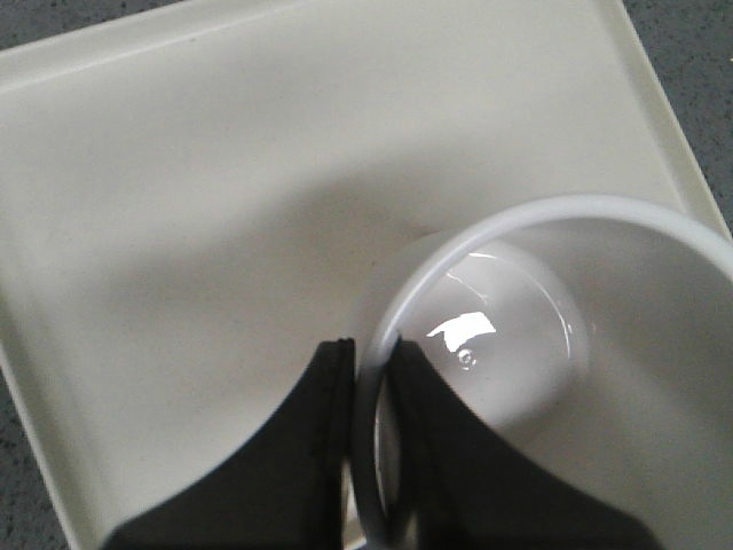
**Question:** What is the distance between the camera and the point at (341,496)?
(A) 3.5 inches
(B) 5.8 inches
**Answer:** A

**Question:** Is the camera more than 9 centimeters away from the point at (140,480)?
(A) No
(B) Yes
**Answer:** B

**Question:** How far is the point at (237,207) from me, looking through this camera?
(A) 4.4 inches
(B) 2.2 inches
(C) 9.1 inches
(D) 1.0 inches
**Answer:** C

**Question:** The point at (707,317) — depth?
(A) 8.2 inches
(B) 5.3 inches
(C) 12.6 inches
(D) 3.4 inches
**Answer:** B

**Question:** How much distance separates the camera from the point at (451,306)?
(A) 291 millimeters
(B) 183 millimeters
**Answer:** B

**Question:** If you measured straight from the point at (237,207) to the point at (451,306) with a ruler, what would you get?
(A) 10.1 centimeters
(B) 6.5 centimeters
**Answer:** A

